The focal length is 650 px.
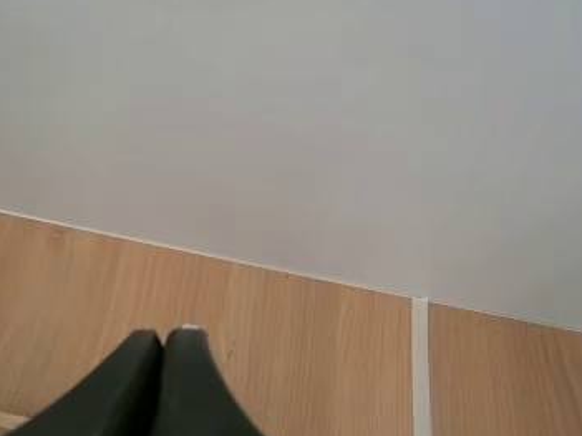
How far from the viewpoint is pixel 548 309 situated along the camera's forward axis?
0.492 metres

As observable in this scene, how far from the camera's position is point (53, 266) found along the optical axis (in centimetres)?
45.6

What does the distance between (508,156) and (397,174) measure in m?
0.063

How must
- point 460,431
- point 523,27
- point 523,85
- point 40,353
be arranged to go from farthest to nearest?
point 460,431, point 40,353, point 523,85, point 523,27

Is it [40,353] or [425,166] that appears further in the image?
[40,353]

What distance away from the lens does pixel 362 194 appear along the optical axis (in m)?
0.412

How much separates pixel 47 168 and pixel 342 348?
0.790 ft

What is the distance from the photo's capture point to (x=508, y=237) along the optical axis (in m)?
0.431

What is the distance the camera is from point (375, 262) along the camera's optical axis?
0.469 metres

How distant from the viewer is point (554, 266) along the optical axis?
1.472 feet

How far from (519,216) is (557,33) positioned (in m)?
0.139

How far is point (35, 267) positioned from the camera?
17.83 inches

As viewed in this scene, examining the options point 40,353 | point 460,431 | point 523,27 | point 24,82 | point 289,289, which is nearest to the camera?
point 523,27

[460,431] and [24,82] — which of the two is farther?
[460,431]

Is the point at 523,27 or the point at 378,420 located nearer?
the point at 523,27

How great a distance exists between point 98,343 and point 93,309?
0.027 m

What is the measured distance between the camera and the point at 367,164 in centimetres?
39.0

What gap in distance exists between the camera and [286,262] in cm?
48.3

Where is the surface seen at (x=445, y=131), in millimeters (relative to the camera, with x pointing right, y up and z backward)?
(85, 48, -361)

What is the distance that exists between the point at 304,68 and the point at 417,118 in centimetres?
6.9

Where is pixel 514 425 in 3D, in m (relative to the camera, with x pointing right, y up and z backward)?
(0.151, -0.140, -0.455)

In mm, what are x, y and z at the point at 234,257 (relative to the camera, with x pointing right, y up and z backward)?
(-43, -30, -486)

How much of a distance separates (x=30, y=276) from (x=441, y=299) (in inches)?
11.95
